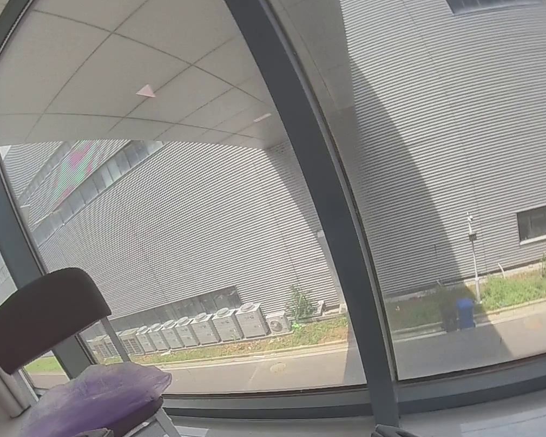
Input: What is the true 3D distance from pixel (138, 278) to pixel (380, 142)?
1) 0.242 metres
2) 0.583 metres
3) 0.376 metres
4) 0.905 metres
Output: 4) 0.905 metres
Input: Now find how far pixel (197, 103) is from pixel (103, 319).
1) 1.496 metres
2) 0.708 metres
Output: 2) 0.708 metres
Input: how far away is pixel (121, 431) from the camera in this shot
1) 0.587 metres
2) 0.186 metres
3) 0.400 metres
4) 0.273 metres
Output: 3) 0.400 metres
